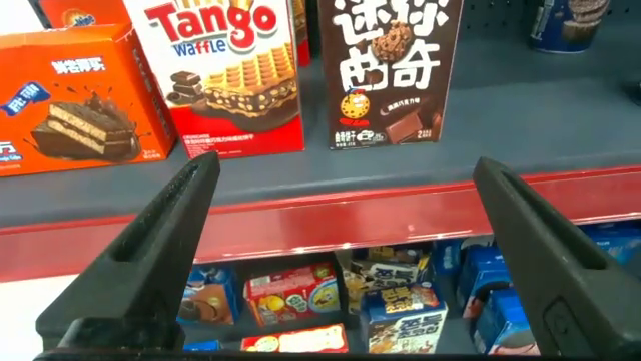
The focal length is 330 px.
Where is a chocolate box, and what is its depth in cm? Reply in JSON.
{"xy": [388, 38], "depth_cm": 21.1}
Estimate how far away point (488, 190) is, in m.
0.12
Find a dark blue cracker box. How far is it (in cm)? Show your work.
Pixel: (404, 310)
Edge pixels: (361, 318), (445, 318)
Size in pixels = 445 - 361 = 84 px
Physical size ~ 11.5 cm
Distance = focal length * physical size / size in pixels = 330 * 11.5 / 84 = 45.2 cm
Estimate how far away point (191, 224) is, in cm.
10.0
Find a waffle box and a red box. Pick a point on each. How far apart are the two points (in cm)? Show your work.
Waffle box: at (216, 41), depth ~ 21.3 cm
Red box: at (290, 295), depth ~ 57.6 cm
Gap across the image ~ 28.8 cm
Depth gap = 57.6 - 21.3 = 36.3 cm
Distance = sqrt(gap across the image**2 + depth gap**2) = sqrt(28.8**2 + 36.3**2) = 46.3 cm
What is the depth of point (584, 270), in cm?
7.7
